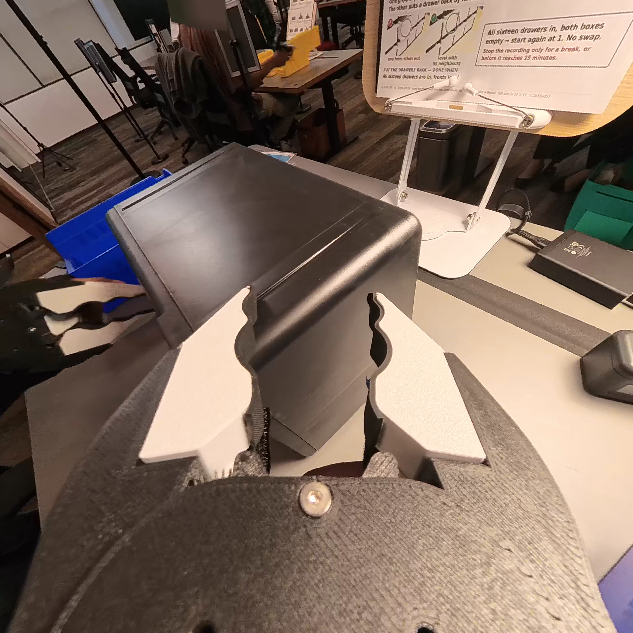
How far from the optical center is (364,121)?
111.60 inches

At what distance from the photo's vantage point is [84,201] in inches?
129.58

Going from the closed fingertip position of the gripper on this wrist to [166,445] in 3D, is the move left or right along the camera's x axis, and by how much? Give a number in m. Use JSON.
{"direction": "left", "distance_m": 0.034}

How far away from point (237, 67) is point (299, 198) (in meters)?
2.229

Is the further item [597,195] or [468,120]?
[597,195]

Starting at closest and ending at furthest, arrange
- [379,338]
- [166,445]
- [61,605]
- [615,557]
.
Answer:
[61,605] < [166,445] < [379,338] < [615,557]

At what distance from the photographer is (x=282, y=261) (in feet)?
0.549

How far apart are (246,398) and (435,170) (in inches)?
85.24

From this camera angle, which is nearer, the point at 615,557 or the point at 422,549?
the point at 422,549

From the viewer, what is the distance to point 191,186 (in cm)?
25.8

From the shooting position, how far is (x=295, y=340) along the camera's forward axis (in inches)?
5.73

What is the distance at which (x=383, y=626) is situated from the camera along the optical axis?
0.123ft

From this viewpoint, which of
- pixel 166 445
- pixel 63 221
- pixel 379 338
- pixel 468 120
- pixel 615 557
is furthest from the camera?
pixel 63 221

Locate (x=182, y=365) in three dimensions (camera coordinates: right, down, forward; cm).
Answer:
(-4.3, 1.6, 8.4)

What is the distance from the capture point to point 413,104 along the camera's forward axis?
0.366 metres

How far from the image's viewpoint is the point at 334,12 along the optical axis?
363.5cm

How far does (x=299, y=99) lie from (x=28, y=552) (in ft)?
9.674

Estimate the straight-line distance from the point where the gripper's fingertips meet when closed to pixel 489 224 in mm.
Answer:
415

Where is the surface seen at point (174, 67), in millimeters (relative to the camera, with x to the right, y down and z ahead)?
(-915, -1612, 1716)

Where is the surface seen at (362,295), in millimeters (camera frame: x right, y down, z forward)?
(28, -13, 166)

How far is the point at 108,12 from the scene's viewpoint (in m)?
4.814

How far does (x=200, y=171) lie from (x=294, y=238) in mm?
173

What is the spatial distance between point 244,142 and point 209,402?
2695 mm

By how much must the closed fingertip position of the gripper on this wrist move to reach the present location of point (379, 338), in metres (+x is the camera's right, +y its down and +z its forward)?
(0.026, 0.023, -0.050)

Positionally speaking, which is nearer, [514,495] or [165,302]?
[514,495]

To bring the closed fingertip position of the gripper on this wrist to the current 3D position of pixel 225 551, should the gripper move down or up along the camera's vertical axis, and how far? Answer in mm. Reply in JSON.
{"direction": "down", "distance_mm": 53}

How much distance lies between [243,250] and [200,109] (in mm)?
2433
